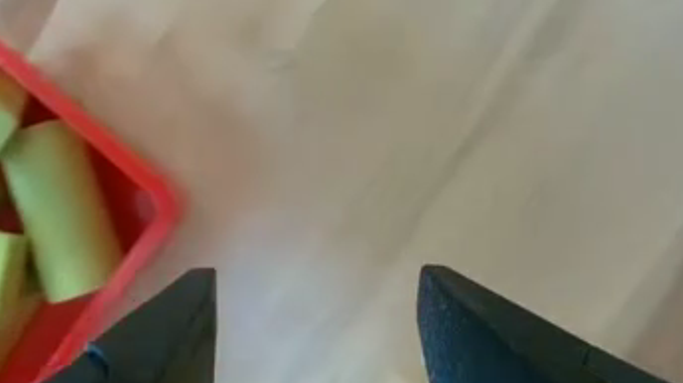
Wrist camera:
Would you say the spot at (328, 62) lies more than 0.11 m from where the camera is?
Answer:
Yes.
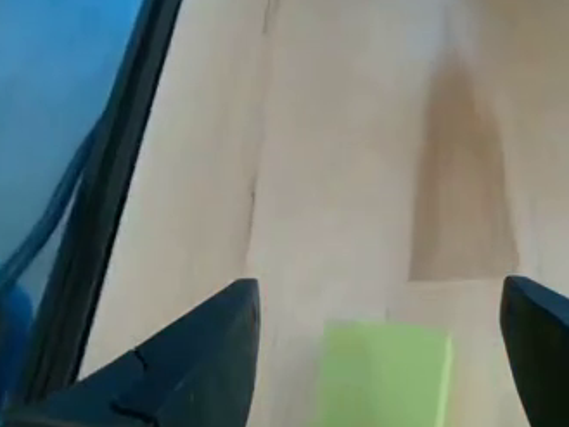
Would you say the spot at (452, 343) lies more than 0.37 m from where the camera is?
Answer:
No.
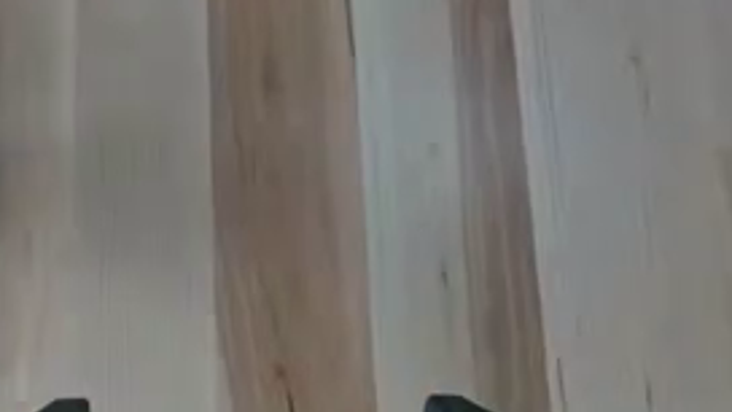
Would you say the spot at (348, 76) lies more than 0.2 m from where the camera is?
Answer:
Yes.
